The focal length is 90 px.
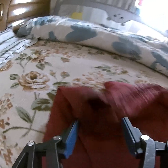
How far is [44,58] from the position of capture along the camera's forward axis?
0.486m

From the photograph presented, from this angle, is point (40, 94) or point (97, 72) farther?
point (97, 72)

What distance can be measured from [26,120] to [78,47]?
55.8cm

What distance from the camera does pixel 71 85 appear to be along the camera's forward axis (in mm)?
359

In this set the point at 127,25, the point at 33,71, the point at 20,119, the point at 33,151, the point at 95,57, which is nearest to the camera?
the point at 33,151

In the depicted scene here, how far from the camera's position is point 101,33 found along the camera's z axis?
2.000 feet

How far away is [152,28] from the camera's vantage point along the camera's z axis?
936mm

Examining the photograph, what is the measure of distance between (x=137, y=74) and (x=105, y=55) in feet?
0.803

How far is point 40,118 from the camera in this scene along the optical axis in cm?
24.4

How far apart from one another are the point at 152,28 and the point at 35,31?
1405 millimetres

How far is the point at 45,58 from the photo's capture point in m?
0.482

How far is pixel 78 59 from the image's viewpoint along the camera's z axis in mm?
517

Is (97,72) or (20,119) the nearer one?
(20,119)

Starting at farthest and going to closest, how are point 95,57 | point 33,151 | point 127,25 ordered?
point 127,25, point 95,57, point 33,151

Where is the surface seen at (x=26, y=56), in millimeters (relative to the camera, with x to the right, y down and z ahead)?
(-345, -166, 483)

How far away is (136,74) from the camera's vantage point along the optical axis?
0.505m

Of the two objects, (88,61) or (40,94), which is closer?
(40,94)

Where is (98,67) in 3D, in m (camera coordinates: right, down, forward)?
(0.072, -0.083, 0.485)

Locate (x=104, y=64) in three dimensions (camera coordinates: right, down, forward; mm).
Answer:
(109, -112, 525)

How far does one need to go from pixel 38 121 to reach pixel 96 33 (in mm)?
636

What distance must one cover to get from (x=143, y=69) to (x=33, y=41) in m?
0.869

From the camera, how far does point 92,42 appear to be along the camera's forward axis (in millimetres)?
657

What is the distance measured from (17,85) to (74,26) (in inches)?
22.65
